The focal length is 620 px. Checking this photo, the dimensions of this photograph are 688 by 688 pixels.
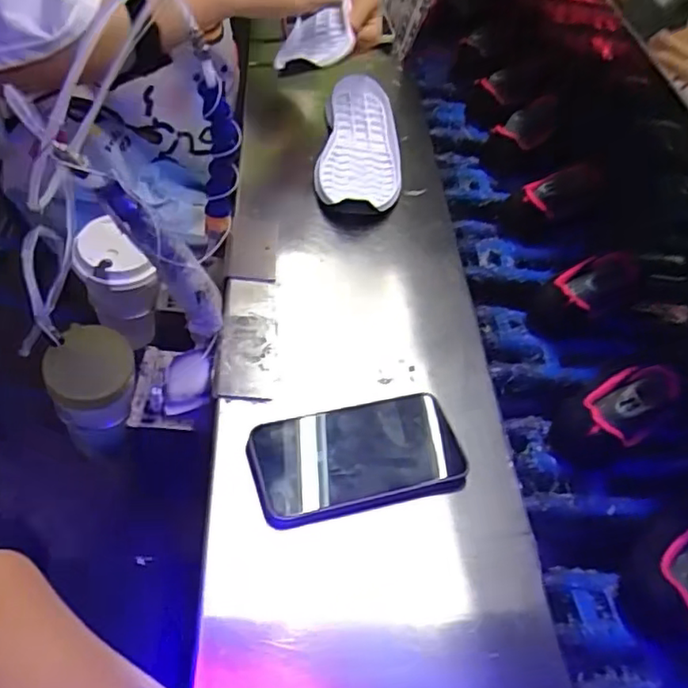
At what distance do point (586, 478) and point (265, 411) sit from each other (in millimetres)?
294

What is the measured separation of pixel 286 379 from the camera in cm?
52.9

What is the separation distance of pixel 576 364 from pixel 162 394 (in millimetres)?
416

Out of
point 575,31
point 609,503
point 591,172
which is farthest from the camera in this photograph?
point 575,31

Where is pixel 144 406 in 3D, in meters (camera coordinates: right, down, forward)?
(-0.178, 0.056, 0.548)

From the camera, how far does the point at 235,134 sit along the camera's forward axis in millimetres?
559

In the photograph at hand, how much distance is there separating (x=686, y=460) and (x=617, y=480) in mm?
77

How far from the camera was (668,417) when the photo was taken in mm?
616

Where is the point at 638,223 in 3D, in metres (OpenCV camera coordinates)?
(0.424, -0.174, 0.920)

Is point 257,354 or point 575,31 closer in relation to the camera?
point 257,354

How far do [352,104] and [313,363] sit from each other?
42.9cm

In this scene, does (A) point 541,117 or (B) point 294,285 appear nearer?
(B) point 294,285

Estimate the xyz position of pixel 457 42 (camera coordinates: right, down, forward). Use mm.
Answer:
(181, -485, 998)

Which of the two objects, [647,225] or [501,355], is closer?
[501,355]

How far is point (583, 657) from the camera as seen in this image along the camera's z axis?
479 mm

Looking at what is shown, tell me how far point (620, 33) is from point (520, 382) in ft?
3.278

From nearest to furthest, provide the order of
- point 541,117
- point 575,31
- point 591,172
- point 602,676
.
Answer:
point 602,676, point 591,172, point 541,117, point 575,31

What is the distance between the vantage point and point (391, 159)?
75.1 centimetres

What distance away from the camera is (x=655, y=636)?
19.02 inches

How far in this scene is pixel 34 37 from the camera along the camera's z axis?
0.484m

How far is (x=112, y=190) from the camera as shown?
435 millimetres

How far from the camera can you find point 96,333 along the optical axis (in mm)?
549

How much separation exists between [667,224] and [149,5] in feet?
2.483
